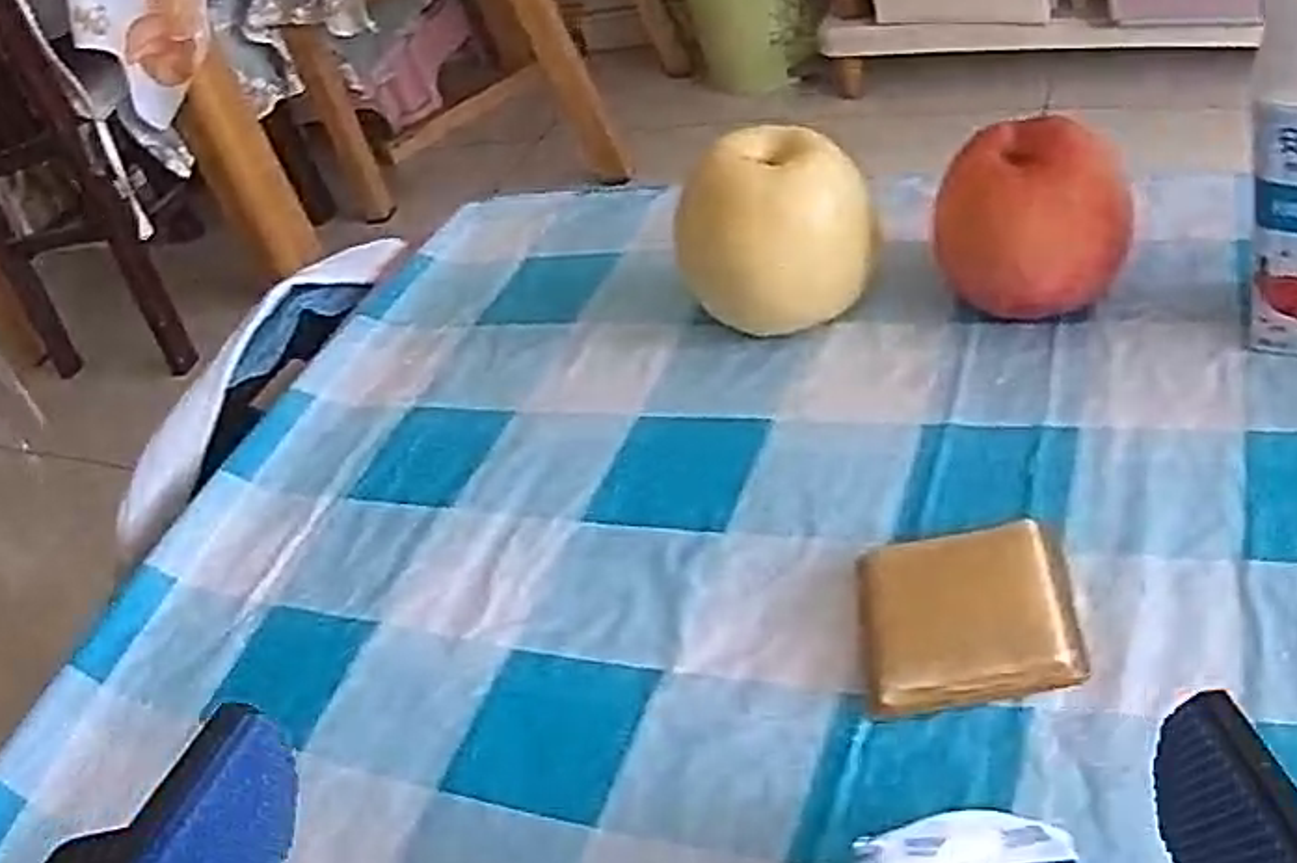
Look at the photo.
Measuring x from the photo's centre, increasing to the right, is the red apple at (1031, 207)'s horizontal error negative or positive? positive
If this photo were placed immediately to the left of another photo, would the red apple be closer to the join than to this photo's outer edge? yes
